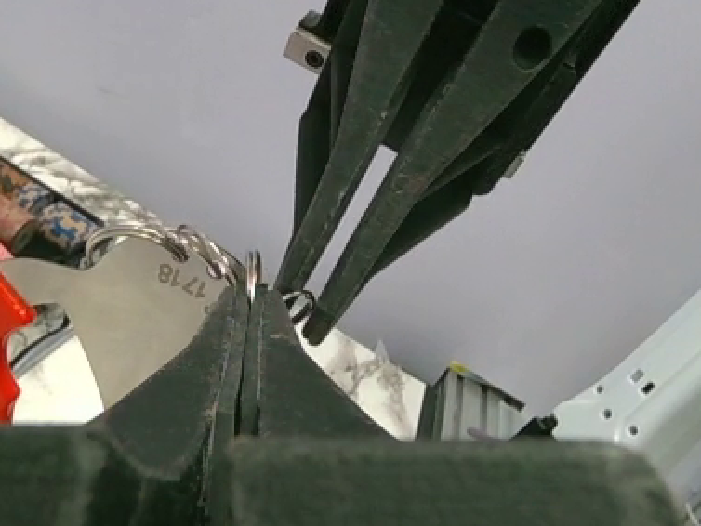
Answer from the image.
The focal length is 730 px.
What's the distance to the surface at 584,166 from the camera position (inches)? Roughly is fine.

~28 inches

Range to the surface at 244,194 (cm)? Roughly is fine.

~79 centimeters

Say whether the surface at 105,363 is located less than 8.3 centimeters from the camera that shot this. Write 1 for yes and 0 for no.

0

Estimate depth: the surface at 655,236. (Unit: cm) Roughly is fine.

~74 centimeters

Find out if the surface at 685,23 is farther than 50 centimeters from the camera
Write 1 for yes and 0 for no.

1

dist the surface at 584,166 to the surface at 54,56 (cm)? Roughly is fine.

~57 centimeters

